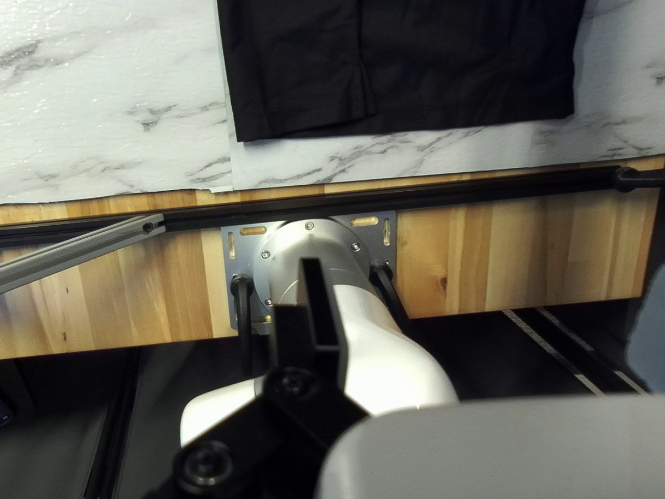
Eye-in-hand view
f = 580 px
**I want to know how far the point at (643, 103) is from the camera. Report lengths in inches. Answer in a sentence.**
Relative to the camera, the point at (643, 103) sits at a depth of 25.0 inches.

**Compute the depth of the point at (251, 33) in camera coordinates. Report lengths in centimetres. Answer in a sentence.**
Relative to the camera, the point at (251, 33) sits at a depth of 53.6 centimetres.

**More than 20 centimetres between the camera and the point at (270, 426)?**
No.

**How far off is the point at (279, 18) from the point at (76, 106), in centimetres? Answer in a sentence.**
The actual distance between the point at (76, 106) and the point at (279, 18) is close to 20.9 centimetres.

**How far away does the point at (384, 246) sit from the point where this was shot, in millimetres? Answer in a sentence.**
The estimated depth of the point at (384, 246) from the camera is 642 millimetres.

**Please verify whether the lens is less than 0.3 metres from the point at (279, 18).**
No.

